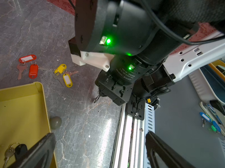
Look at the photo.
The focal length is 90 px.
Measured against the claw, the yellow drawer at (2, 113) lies left.
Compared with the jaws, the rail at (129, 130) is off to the right.
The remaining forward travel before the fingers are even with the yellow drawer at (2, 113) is 11.0 centimeters.
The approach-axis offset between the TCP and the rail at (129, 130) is 14.9 centimeters.
